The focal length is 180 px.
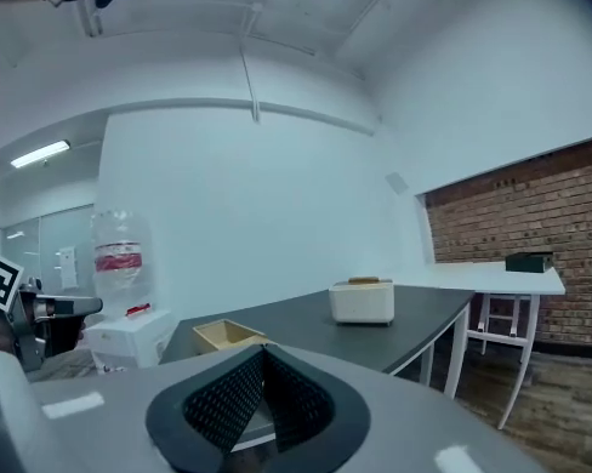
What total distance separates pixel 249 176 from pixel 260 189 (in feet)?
0.341

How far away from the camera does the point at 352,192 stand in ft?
4.548

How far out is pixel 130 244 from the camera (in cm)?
53.1

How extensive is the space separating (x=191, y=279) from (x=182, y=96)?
1.159 metres

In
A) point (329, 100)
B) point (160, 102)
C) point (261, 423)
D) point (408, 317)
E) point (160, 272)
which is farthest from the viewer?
point (329, 100)

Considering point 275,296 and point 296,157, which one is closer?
point 275,296

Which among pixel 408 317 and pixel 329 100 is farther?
pixel 329 100

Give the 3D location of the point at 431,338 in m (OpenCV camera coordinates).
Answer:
(0.358, 0.249, 0.387)

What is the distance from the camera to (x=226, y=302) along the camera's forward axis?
87.5 centimetres

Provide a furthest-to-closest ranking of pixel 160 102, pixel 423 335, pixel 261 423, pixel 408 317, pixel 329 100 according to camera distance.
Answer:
pixel 329 100, pixel 160 102, pixel 408 317, pixel 423 335, pixel 261 423

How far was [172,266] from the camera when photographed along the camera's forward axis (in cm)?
79.3

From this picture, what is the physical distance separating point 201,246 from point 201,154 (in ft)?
1.790

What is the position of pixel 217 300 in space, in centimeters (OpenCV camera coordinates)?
(-40.1, 32.7, 85.9)

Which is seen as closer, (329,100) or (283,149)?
(283,149)

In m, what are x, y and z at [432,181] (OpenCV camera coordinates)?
(1.127, -0.471, 1.372)

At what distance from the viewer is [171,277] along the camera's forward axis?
2.560ft

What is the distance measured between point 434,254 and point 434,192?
535 millimetres

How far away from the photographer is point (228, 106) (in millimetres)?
1085

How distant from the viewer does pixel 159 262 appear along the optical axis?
766 millimetres

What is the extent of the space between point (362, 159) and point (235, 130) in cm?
102.5

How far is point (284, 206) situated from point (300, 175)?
26.2 centimetres

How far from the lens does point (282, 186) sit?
1138 millimetres

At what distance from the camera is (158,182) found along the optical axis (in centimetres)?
82.6
